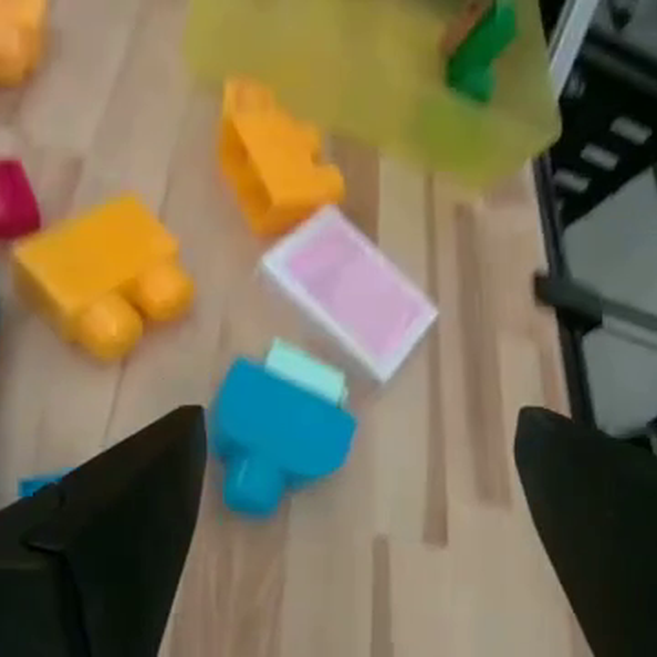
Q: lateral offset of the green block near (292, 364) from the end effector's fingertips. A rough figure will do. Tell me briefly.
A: About 2 centimetres left, I think.
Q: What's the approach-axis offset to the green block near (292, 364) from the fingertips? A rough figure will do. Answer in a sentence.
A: That'd be 16 centimetres.
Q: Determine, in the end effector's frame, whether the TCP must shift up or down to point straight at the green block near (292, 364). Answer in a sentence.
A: Move down.
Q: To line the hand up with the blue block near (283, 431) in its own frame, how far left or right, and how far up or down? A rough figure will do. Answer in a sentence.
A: It's 2 centimetres left and 7 centimetres down.
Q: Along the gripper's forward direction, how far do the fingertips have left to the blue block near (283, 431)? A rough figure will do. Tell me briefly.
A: Approx. 13 centimetres.
